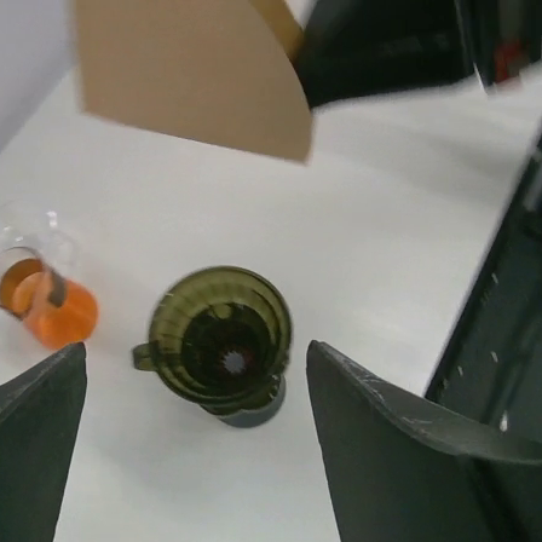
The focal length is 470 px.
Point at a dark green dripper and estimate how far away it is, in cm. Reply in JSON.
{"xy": [219, 332], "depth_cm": 40.0}
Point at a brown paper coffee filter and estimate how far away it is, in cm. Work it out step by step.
Position in the image: (192, 69)
Edges: (81, 80), (298, 80)
Size in pixels = 298 − 81 = 217 px
Actual size ≈ 8.4 cm
Distance from the camera = focal length × actual size ÷ size in pixels = 470 × 8.4 ÷ 217 = 18.2 cm
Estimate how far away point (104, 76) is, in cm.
17.6
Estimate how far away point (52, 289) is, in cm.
51.2
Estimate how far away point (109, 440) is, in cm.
53.5
